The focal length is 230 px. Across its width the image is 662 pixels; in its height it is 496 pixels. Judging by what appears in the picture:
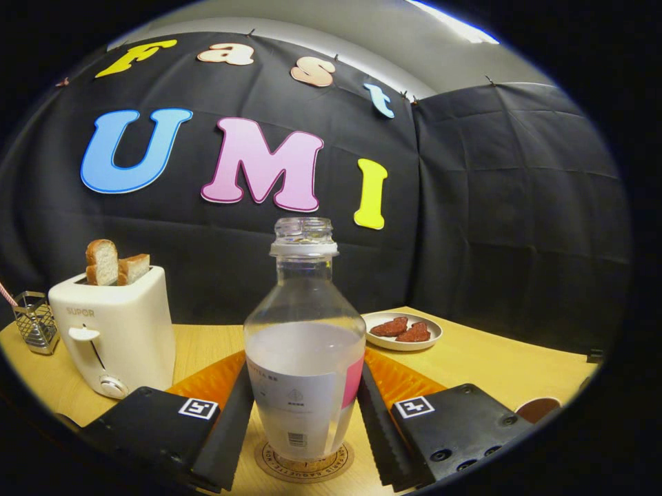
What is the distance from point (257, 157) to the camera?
567 millimetres

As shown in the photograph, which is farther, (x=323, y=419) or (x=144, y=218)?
(x=144, y=218)

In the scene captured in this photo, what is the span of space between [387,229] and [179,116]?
89.1 cm

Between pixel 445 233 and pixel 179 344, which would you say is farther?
pixel 445 233

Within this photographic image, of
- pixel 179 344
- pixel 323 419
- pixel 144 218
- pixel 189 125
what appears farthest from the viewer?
pixel 189 125

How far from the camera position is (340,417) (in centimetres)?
9.0

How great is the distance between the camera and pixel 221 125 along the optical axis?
49.1 centimetres

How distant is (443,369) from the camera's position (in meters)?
0.321

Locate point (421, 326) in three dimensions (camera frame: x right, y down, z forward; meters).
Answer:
(0.231, 0.221, 0.501)

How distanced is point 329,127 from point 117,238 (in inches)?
31.15

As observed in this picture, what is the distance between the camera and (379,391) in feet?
0.274

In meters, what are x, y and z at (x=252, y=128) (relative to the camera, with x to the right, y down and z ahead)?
(-0.222, -0.410, 0.550)

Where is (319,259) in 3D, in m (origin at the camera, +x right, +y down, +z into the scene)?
(-0.005, 0.006, 0.099)

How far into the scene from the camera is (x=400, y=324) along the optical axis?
1.691 ft

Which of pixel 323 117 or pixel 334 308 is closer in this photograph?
pixel 334 308

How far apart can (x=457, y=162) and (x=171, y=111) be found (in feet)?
4.227

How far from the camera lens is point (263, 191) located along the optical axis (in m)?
0.583

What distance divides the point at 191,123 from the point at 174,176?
0.629 ft

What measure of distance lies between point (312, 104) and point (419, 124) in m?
0.876

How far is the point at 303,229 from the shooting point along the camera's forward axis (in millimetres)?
99

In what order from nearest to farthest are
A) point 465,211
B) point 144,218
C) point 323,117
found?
point 144,218 → point 323,117 → point 465,211

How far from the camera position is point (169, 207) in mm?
431

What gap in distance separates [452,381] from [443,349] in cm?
13.9
